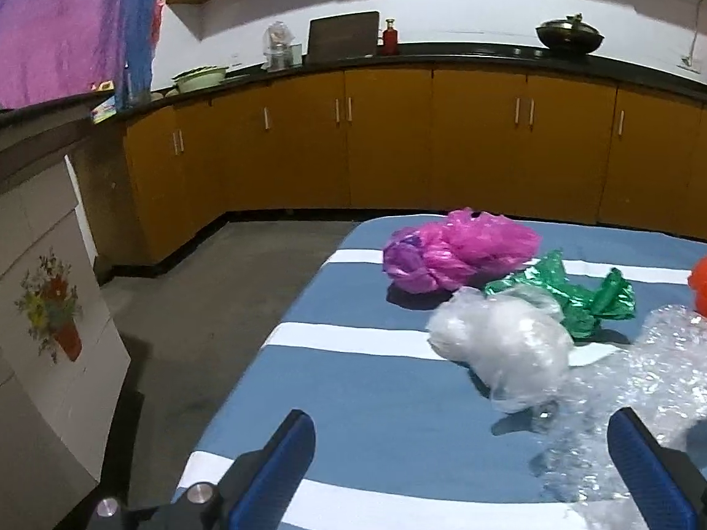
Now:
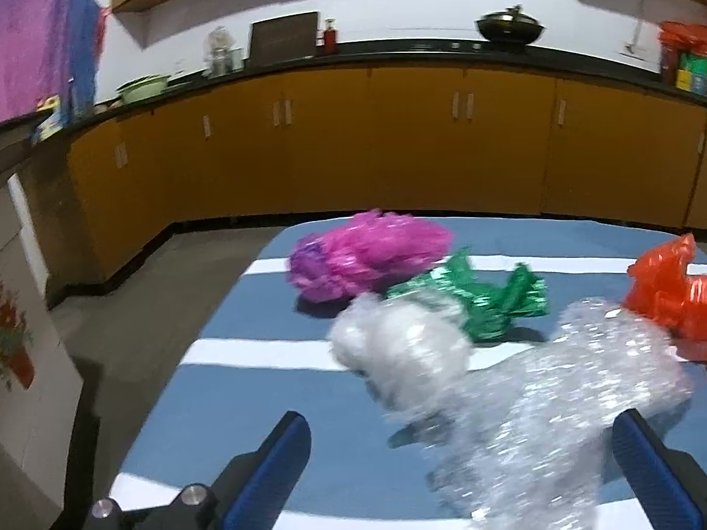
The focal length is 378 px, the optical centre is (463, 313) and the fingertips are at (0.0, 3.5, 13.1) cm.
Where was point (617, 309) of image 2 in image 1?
[698, 317]
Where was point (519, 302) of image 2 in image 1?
[611, 305]
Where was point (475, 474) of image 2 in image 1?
[580, 460]
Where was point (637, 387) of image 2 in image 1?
out of view
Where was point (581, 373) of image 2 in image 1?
[675, 370]
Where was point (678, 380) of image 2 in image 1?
out of view
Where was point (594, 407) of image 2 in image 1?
[690, 401]
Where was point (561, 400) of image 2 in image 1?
[661, 393]
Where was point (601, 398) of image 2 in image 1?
[694, 393]
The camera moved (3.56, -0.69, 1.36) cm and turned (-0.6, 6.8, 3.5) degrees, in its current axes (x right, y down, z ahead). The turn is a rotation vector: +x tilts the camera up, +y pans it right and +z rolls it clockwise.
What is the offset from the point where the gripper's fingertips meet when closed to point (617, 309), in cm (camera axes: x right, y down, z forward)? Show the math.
Same point in image 1: (698, 317)
Lens distortion: too large to triangulate
Depth ≈ 23.9 cm
Right of the camera ≈ 10.4 cm
Down from the camera ≈ -0.2 cm
From the fingertips = (right, down, depth) - fingertips = (10.4, -0.2, 23.9) - (0.0, 3.5, 13.1) = (10.4, -3.7, 10.8) cm
Between the fingers? no
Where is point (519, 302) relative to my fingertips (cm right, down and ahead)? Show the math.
Same point in image 1: (611, 305)
Lens distortion: too large to triangulate
Depth ≈ 25.4 cm
Right of the camera = (x - centre x) * depth / focal length = (519 - 463) * 25.4 / 378 = 3.8 cm
Down from the camera = (y - centre y) * depth / focal length = (302 - 313) * 25.4 / 378 = -0.7 cm
From the fingertips = (right, down, depth) - fingertips = (3.8, -0.7, 25.4) - (0.0, 3.5, 13.1) = (3.8, -4.2, 12.3) cm
Between the fingers? no
